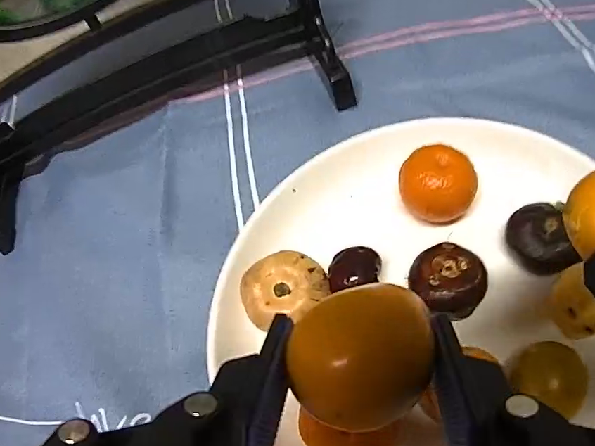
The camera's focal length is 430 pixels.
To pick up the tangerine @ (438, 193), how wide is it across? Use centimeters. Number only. 4.5
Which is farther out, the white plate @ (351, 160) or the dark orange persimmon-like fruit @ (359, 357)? white plate
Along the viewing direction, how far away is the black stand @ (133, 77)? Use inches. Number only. 12.6
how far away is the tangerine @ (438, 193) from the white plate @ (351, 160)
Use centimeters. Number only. 6.1
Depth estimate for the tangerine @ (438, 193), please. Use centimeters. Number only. 23.3
